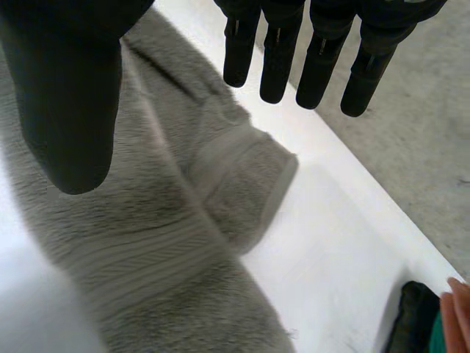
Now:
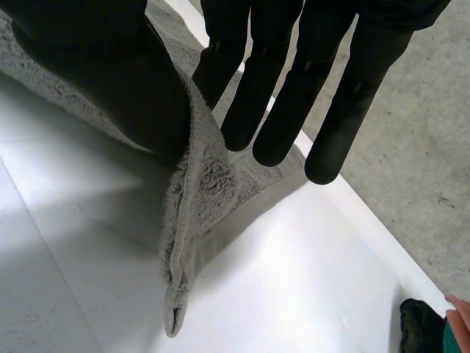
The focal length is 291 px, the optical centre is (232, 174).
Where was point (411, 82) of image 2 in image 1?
[430, 62]
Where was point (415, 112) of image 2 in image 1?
[434, 92]
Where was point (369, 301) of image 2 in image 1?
[366, 282]
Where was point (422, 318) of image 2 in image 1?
[420, 299]
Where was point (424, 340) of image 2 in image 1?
[417, 318]
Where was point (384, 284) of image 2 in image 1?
[387, 267]
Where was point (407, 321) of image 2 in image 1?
[405, 300]
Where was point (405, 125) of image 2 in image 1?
[423, 107]
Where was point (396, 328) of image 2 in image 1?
[392, 307]
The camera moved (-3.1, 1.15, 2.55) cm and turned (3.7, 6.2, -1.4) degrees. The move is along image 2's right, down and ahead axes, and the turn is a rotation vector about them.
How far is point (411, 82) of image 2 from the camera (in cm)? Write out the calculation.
In image 1: (430, 62)
Lens distortion: small
With the camera's turn undone = (430, 62) rotated by (-3.7, -6.2, 1.4) degrees = (386, 93)
Parallax in x = 386 − 411 = -25 px
Pixels from centre = 386 − 232 = 154 px
Depth = (focal length × move right − pixels from centre × move ahead) / parallax = (291 × (-3.1) − 154 × 2.55) / (-25) = (-902.1 − 392.7) / (-25) = -1294.8 / (-25) = 51.8 cm
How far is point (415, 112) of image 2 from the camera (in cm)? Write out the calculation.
In image 1: (434, 92)
Lens distortion: small
With the camera's turn undone = (434, 92) rotated by (-3.7, -6.2, 1.4) degrees = (389, 121)
Parallax in x = 389 − 415 = -26 px
Pixels from centre = 389 − 232 = 157 px
Depth = (focal length × move right − pixels from centre × move ahead) / parallax = (291 × (-3.1) − 157 × 2.55) / (-26) = (-902.1 − 400.35) / (-26) = -1302.45 / (-26) = 50.1 cm
